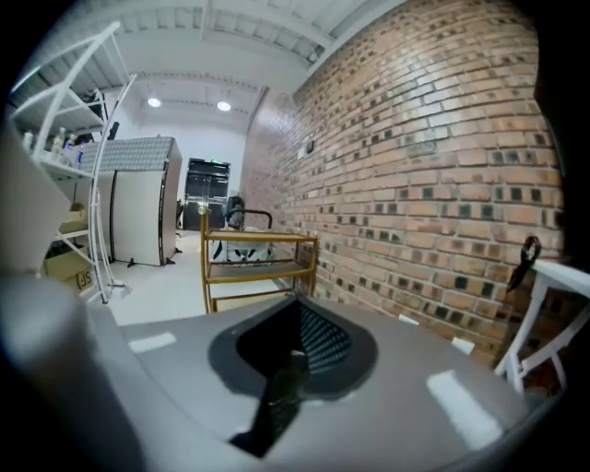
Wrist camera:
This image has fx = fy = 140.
Find out if the point at column 376, row 245 is farther than 1 m from the camera
[1] No
[2] Yes
-> 1
Find out if the point at column 229, row 206 is farther than 6 m from the camera
[1] Yes
[2] No
-> 2
Find out if the point at column 220, row 181 is farther than 2 m from the camera
[1] No
[2] Yes
-> 2
Find out if the point at column 285, row 216 is farther than 2.7 m from the camera
[1] Yes
[2] No
-> 2
